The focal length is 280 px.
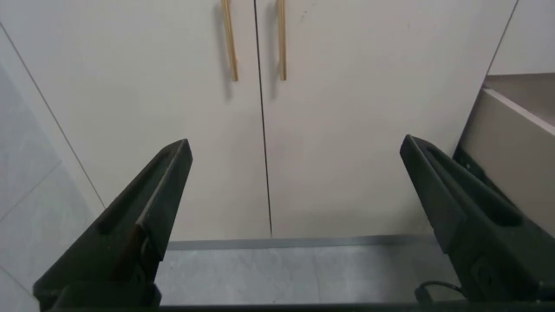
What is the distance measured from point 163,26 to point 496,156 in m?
0.607

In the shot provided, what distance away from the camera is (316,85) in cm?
49.7

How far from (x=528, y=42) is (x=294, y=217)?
1.830 ft

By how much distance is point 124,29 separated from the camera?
1.416ft

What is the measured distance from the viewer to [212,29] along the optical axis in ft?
1.429

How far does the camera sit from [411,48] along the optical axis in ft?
1.515

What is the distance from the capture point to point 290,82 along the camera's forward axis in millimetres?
494

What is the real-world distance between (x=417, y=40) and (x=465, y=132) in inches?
9.86

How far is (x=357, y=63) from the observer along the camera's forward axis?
47.5 cm

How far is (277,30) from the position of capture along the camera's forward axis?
44.0 centimetres

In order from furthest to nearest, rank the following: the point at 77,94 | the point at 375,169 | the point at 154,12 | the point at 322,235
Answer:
the point at 322,235, the point at 375,169, the point at 77,94, the point at 154,12

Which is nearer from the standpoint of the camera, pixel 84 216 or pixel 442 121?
pixel 442 121

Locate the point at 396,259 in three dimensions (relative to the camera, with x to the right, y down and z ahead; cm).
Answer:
(34.0, 28.4, 80.5)

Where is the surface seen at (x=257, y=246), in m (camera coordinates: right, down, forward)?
(-0.057, 0.253, 0.829)

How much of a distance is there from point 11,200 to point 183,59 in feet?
1.263

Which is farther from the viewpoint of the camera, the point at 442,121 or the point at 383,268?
the point at 383,268

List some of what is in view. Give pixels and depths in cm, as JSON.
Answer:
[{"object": "closed cupboard doors", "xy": [255, 103], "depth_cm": 51.6}]

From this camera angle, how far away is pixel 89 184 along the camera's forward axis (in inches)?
24.67
